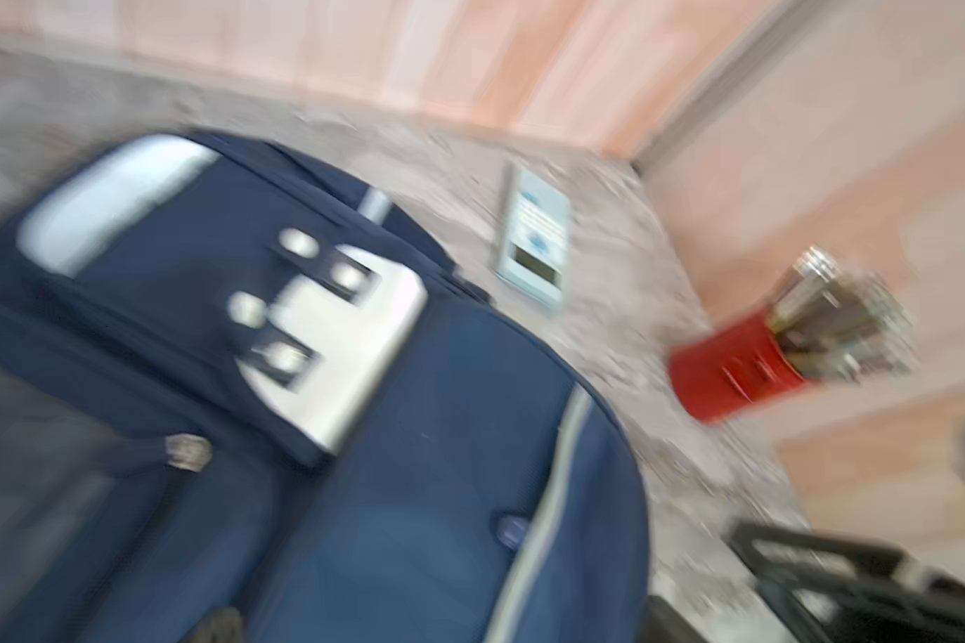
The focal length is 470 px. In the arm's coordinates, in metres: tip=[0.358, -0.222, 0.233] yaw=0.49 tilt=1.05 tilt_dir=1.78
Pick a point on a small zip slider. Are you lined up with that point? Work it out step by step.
Small zip slider: pixel (189, 449)
Spot straight below the gripper: (293, 639)
Offset right in the picture: about -0.055 m
Offset up in the picture: about 0.070 m
Picture right, in the arm's axes = (cos(yaw), sin(yaw)) = (cos(0.49), sin(0.49)) = (0.882, 0.471)
Picture up, in the arm's axes = (-sin(yaw), cos(yaw)) = (-0.471, 0.882)
Move = offset right * picture right + offset up * picture up = -0.055 * (0.882, 0.471) + 0.070 * (-0.471, 0.882) = (-0.081, 0.036) m
New position = tip + move = (0.358, -0.222) + (-0.081, 0.036) = (0.277, -0.186) m
Length of the move = sqrt((-0.081)^2 + 0.036^2) = 0.089 m
Lined up (within 0.02 m)? 0.089 >= 0.02, so no
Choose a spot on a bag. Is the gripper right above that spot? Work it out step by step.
Bag: pixel (198, 399)
Spot straight below the gripper: (293, 639)
Offset right in the picture: about -0.055 m
Offset up in the picture: about 0.094 m
Picture right, in the arm's axes = (cos(yaw), sin(yaw)) = (cos(0.49), sin(0.49)) = (0.882, 0.471)
Picture up, in the arm's axes = (-sin(yaw), cos(yaw)) = (-0.471, 0.882)
Move = offset right * picture right + offset up * picture up = -0.055 * (0.882, 0.471) + 0.094 * (-0.471, 0.882) = (-0.093, 0.057) m
New position = tip + move = (0.358, -0.222) + (-0.093, 0.057) = (0.265, -0.165) m
Length of the move = sqrt((-0.093)^2 + 0.057^2) = 0.109 m
Lined up (within 0.02 m)? 0.109 >= 0.02, so no
